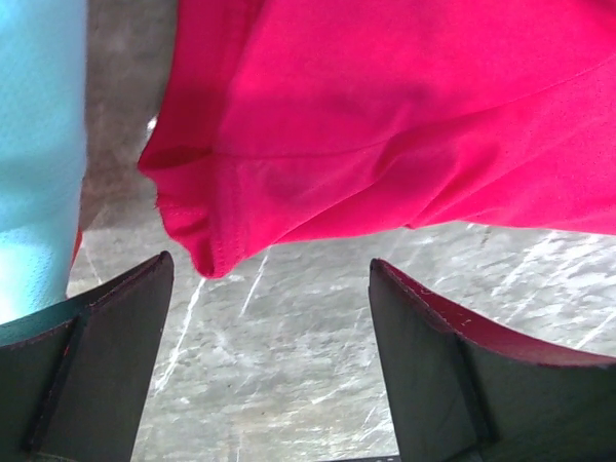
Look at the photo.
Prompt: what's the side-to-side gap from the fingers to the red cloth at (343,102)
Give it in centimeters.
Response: Right: 2.9 cm

